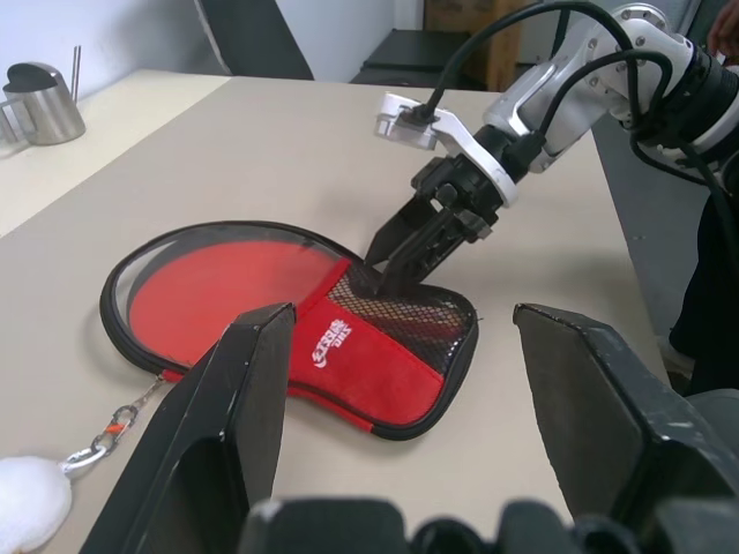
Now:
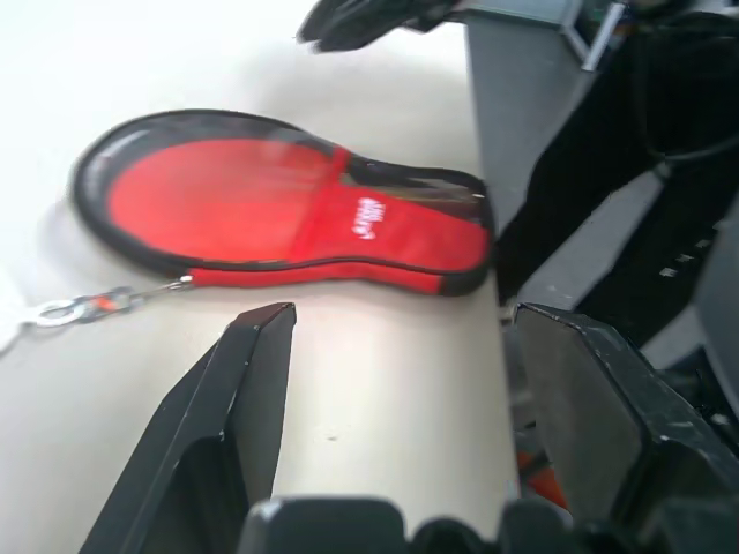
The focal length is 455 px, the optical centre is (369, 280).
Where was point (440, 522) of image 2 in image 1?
on the gripper
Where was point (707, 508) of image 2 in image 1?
on the gripper
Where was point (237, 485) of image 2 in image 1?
on the gripper
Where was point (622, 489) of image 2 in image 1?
on the gripper
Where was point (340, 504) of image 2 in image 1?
on the gripper
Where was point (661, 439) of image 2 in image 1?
on the gripper
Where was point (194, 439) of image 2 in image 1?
on the gripper
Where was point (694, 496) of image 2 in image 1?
on the gripper
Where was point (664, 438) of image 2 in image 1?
on the gripper
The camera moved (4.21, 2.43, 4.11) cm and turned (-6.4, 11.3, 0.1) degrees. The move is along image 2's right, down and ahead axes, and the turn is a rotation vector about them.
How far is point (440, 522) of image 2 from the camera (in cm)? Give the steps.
In image 1: it moves with the camera, so can't triangulate
Estimated depth ≈ 6.0 cm
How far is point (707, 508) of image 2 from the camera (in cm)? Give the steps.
In image 1: it moves with the camera, so can't triangulate
Estimated depth ≈ 5.5 cm
